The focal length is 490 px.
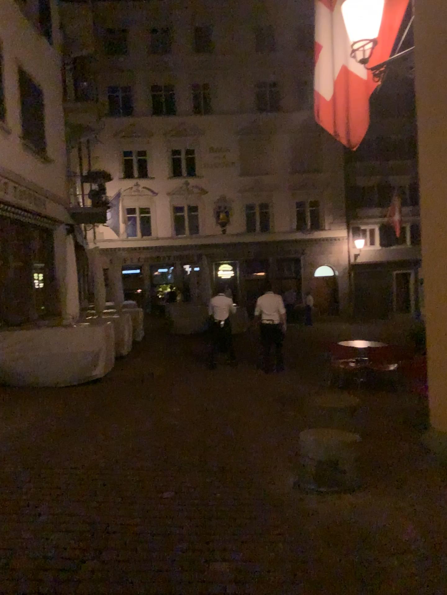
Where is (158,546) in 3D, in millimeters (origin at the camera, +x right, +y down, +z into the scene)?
(-392, 1560, 3016)

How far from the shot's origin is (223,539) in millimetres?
3100

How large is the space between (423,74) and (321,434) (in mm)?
3177

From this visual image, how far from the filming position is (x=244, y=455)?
15.1 feet

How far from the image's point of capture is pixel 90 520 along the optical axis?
3309mm

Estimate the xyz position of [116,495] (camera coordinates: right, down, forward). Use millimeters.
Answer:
(-797, 1535, 3711)

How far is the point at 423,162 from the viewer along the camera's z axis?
14.4 ft

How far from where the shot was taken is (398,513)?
10.9ft

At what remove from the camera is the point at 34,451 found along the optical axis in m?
4.68

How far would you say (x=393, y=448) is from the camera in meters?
4.47

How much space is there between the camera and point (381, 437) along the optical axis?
15.6 feet

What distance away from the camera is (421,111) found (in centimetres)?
434

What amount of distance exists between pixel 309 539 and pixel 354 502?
0.60 meters

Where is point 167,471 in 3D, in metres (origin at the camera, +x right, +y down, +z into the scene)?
(-0.46, 1.53, 4.19)
